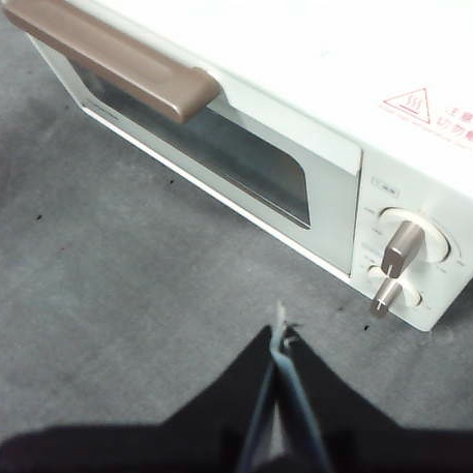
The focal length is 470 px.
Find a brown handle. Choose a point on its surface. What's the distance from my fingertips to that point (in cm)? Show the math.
Where the fingertips would meet: at (278, 336), depth ≈ 13.4 cm
Brown handle: at (178, 90), depth ≈ 21.7 cm
Forward = object depth − fingertip depth = 21.7 − 13.4 = 8.3 cm
Right of the fingertips ≈ -4.7 cm
Down from the fingertips ≈ -9.8 cm
Straight-line distance = √(forward² + right² + down²) = √(8.3² + (-4.7)² + (-9.8)²) = 13.7 cm
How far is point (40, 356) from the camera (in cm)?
36.6
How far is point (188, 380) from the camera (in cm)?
35.1
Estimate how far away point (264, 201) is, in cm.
32.4
